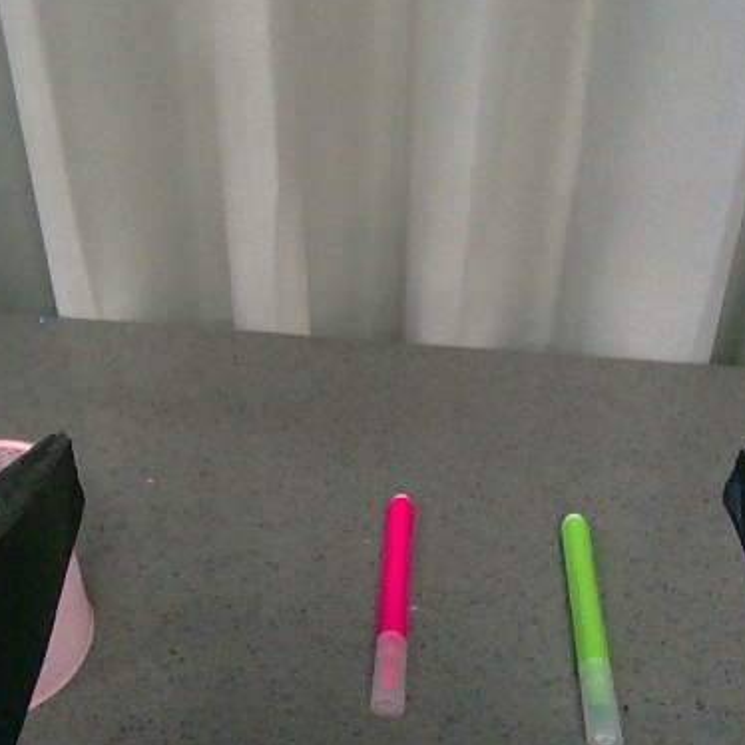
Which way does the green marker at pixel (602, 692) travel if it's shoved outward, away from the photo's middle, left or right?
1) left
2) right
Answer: 2)
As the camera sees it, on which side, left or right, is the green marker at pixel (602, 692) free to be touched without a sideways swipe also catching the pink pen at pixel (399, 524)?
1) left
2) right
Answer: 2)
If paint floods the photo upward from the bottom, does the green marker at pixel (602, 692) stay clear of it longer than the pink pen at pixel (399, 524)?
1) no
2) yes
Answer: 1)
